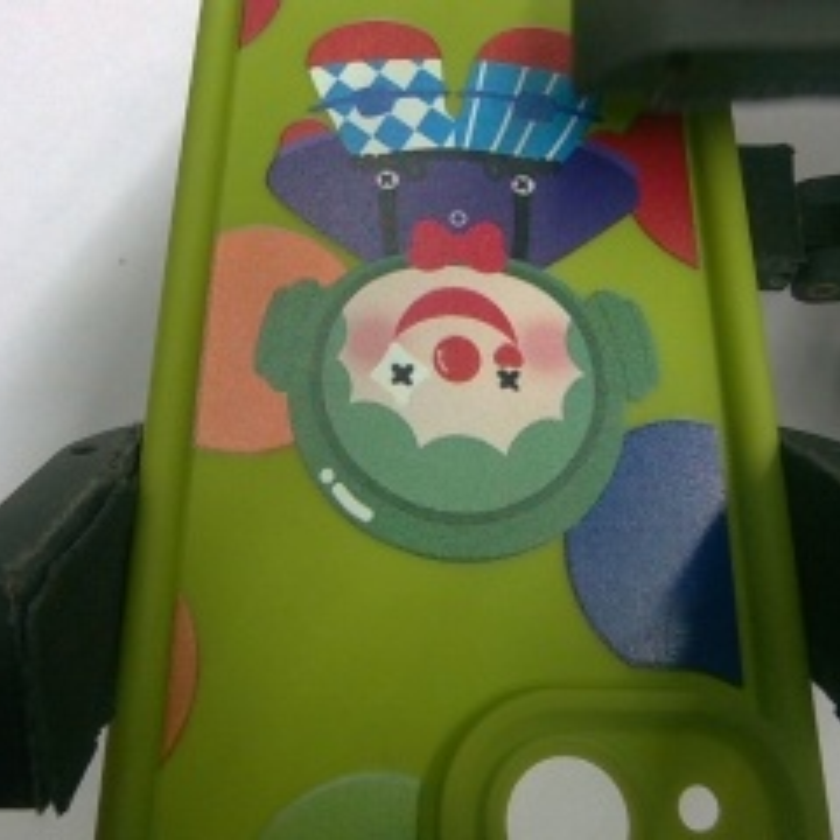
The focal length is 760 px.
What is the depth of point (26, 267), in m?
0.179
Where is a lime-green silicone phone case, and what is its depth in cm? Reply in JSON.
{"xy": [463, 600], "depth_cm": 7.6}
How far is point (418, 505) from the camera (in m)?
0.079
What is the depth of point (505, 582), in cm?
7.7
